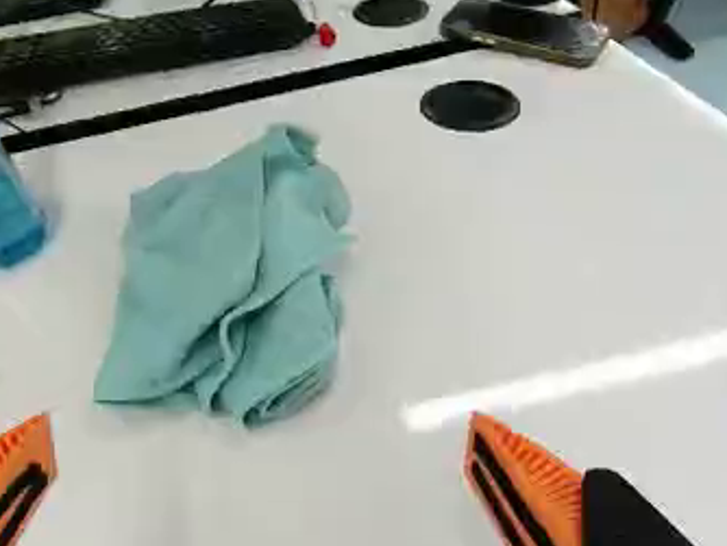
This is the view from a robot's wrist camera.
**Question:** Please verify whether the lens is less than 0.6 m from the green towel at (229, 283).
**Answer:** yes

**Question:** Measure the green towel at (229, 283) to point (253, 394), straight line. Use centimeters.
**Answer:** 7.1 cm

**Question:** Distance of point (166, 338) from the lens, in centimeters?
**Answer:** 29.5 cm

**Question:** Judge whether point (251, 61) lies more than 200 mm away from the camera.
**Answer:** yes

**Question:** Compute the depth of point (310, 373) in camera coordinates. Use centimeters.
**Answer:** 29.4 cm

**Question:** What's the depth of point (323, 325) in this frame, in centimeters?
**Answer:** 30.7 cm

